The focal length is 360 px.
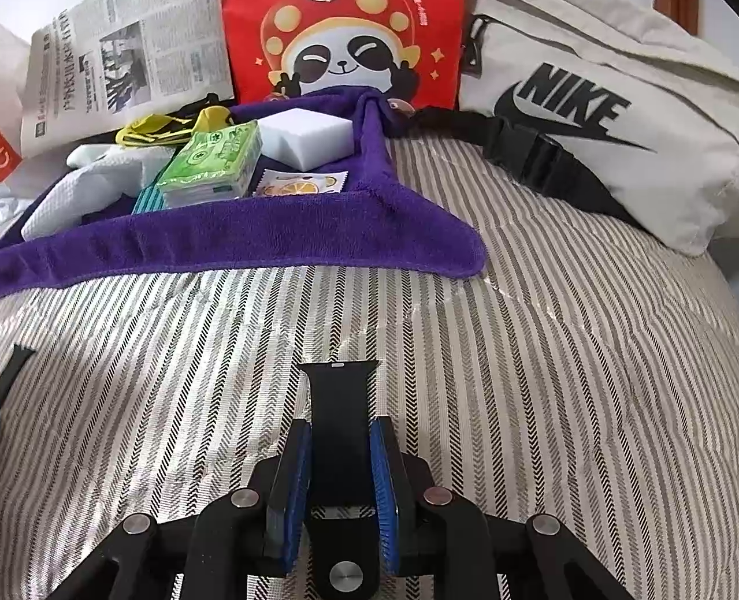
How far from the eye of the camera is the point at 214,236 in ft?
0.562

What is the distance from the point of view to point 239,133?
0.675 feet

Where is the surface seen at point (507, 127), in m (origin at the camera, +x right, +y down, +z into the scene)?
(0.115, -0.144, 0.253)

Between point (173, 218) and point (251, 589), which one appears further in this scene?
point (173, 218)

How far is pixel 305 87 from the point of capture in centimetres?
30.1

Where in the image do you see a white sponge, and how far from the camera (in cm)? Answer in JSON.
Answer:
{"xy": [305, 134], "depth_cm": 23.2}

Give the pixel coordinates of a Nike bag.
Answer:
(612,120)

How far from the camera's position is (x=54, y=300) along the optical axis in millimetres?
175

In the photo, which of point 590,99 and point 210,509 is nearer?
point 210,509

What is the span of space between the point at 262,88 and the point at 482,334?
31.7cm

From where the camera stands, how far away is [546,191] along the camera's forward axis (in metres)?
0.243

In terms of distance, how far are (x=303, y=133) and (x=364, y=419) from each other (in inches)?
7.89

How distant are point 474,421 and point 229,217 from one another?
0.147 meters

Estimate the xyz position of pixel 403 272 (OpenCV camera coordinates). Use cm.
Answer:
(1.7, -1.4, 18.0)

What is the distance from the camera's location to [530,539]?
5.8 centimetres

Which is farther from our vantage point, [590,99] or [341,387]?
[590,99]

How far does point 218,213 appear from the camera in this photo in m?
0.165

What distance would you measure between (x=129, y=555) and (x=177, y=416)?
0.087m

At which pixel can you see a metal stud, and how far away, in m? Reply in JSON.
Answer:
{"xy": [346, 577], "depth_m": 0.086}

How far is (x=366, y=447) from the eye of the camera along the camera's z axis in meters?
0.116
